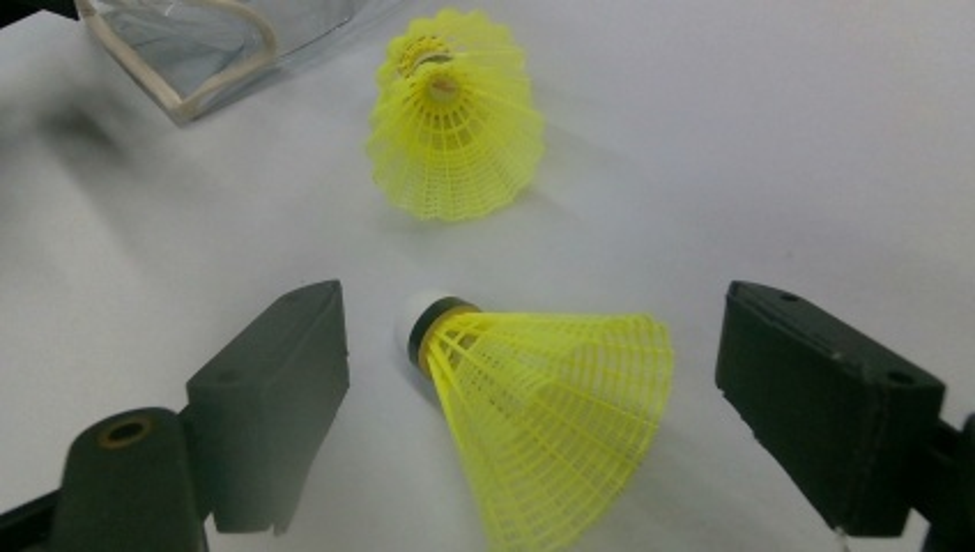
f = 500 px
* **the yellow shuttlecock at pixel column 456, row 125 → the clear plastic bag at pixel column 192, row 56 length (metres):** 0.212
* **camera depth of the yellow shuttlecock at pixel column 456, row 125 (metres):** 0.224
